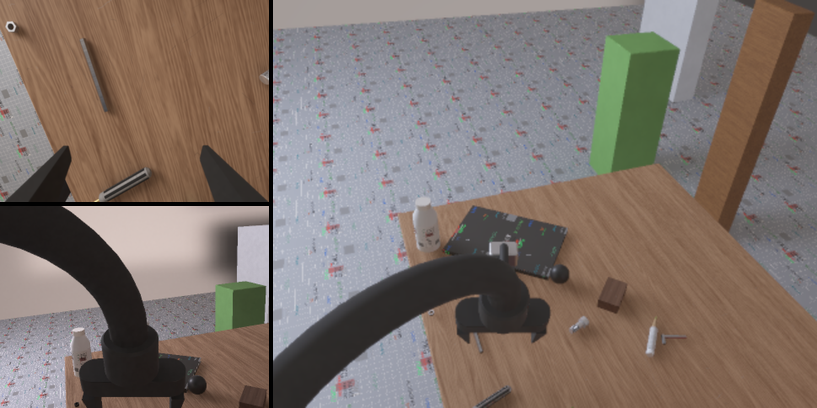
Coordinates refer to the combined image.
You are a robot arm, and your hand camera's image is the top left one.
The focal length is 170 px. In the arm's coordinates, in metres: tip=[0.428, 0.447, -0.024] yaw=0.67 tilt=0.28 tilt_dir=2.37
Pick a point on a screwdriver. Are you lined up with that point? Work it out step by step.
Screwdriver: at (124, 185)
Going straight down, the gripper lands at: (137, 124)
Gap right in the picture ≈ -0.013 m
Gap up in the picture ≈ -0.068 m
Picture right, in the arm's axes = (cos(yaw), sin(yaw)) = (cos(0.67), sin(0.67)) = (0.784, 0.621)
Picture up, in the arm's axes = (-sin(yaw), cos(yaw)) = (-0.621, 0.784)
Move = gap right × picture right + gap up × picture up = -0.013 × (0.784, 0.621) + (-0.068) × (-0.621, 0.784) = (0.032, -0.061) m
Goal = tip + move = (0.428, 0.447) + (0.032, -0.061) = (0.460, 0.386) m
Length of the move = √(0.032² + (-0.061)²) = 0.069 m
Lined up (within 0.02 m)? 0.069 ≥ 0.02, so no
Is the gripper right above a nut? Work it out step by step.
Nut: at (9, 26)
Going straight down, the gripper lands at: (137, 124)
Gap right in the picture ≈ -0.131 m
Gap up in the picture ≈ 0.105 m
Picture right, in the arm's axes = (cos(yaw), sin(yaw)) = (cos(0.67), sin(0.67)) = (0.784, 0.621)
Picture up, in the arm's axes = (-sin(yaw), cos(yaw)) = (-0.621, 0.784)
Move = gap right × picture right + gap up × picture up = -0.131 × (0.784, 0.621) + 0.105 × (-0.621, 0.784) = (-0.168, 0.001) m
Goal = tip + move = (0.428, 0.447) + (-0.168, 0.001) = (0.260, 0.448) m
Length of the move = √((-0.168)² + 0.001²) = 0.168 m
Lined up (within 0.02 m)? 0.168 ≥ 0.02, so no
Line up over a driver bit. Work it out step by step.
Driver bit: at (94, 74)
Going straight down, the gripper lands at: (137, 124)
Gap right in the picture ≈ -0.044 m
Gap up in the picture ≈ 0.057 m
Picture right, in the arm's axes = (cos(yaw), sin(yaw)) = (cos(0.67), sin(0.67)) = (0.784, 0.621)
Picture up, in the arm's axes = (-sin(yaw), cos(yaw)) = (-0.621, 0.784)
Move = gap right × picture right + gap up × picture up = -0.044 × (0.784, 0.621) + 0.057 × (-0.621, 0.784) = (-0.070, 0.017) m
Goal = tip + move = (0.428, 0.447) + (-0.070, 0.017) = (0.358, 0.464) m
Length of the move = √((-0.070)² + 0.017²) = 0.072 m
Already lined up (within 0.02 m)? 0.072 ≥ 0.02, so no
